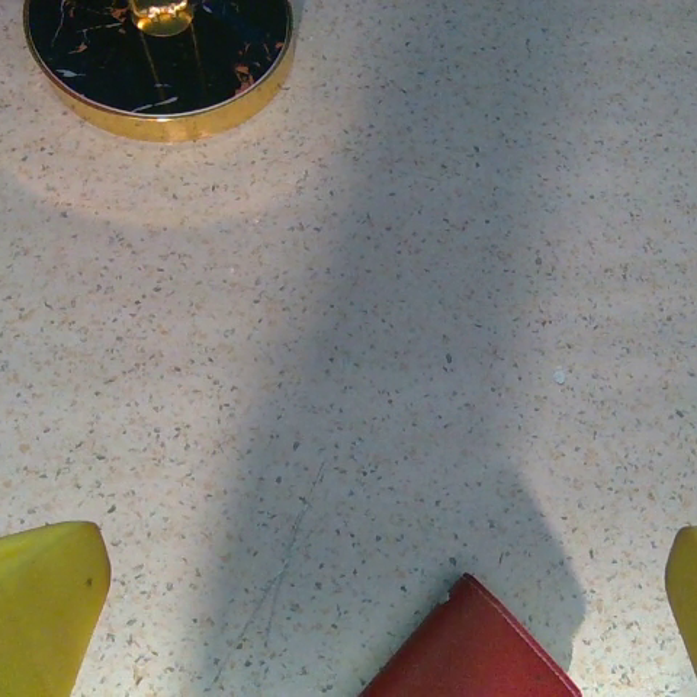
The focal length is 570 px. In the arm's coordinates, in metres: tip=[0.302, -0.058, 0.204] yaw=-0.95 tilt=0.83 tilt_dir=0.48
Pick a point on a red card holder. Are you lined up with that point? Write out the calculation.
Red card holder: at (469, 649)
Where the gripper would land if lowered vertically: (326, 552)
Error right in the image: about 0.065 m
Error up in the image: about -0.040 m
Image right, in the arm's axes = (cos(yaw), sin(yaw)) = (cos(-0.95), sin(-0.95)) = (0.582, -0.813)
Image up, in the arm's axes = (-sin(yaw), cos(yaw)) = (0.813, 0.582)
Move = error right * image right + error up * image up = 0.065 * (0.582, -0.813) + (-0.040) * (0.813, 0.582) = (0.005, -0.076) m
Target = tip + move = (0.302, -0.058) + (0.005, -0.076) = (0.307, -0.134) m
Length of the move = sqrt(0.005^2 + (-0.076)^2) = 0.076 m
Lined up (within 0.02 m)? 0.076 >= 0.02, so no
